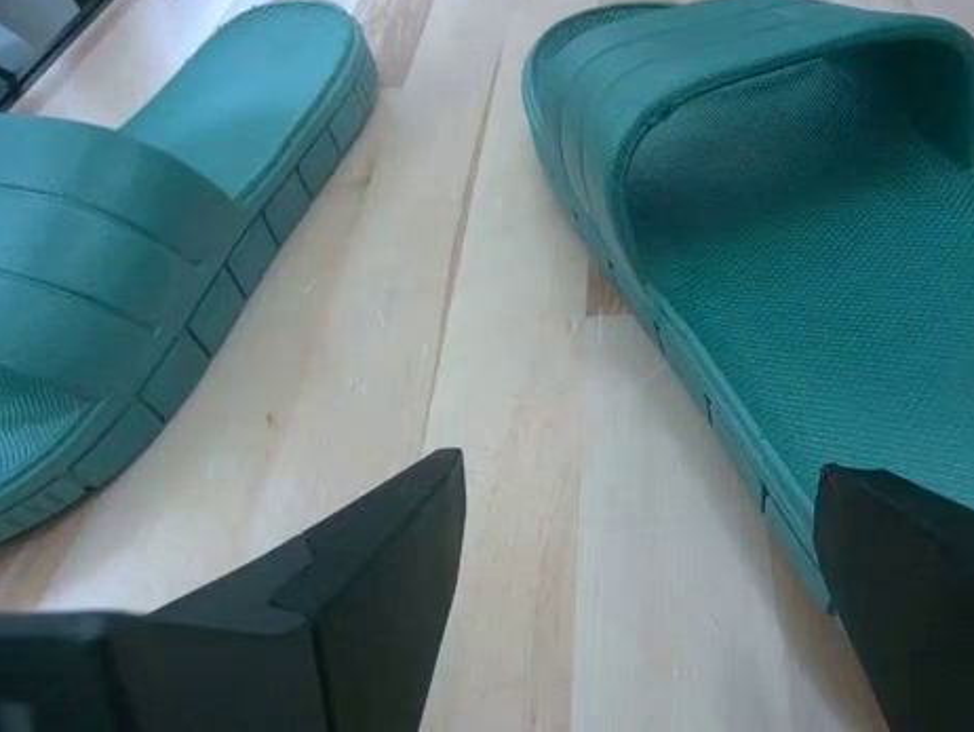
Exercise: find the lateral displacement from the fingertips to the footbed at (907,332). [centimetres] 6.6 centimetres to the right.
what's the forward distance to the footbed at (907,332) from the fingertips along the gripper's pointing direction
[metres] 0.053 metres.
